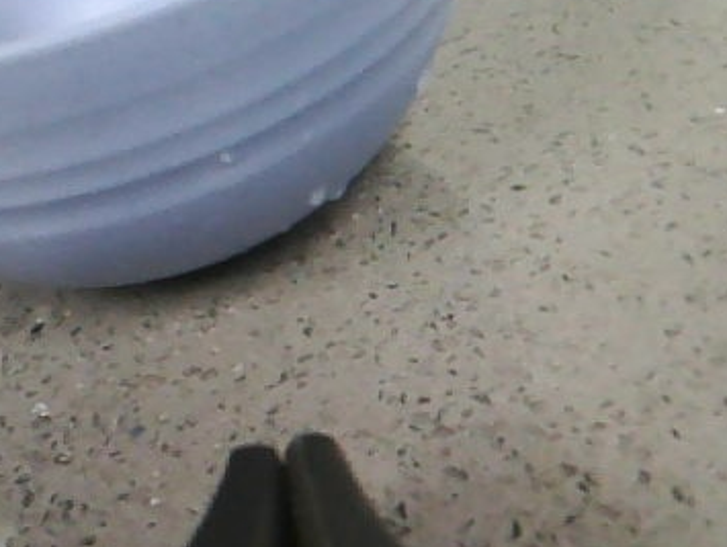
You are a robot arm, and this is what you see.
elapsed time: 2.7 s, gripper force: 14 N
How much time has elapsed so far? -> 2.7 s
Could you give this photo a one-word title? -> Speckles
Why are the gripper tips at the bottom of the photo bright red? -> They aren't red; they're dark, nearly black.
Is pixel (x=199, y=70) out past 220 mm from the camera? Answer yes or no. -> no
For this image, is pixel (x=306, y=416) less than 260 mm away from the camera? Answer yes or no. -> yes
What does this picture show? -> A pale blue, rounded object with ridges around its side sits on a beige speckled surface, with the dark tips of a gripper at the bottom edge.
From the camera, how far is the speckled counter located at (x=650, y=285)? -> 178 mm
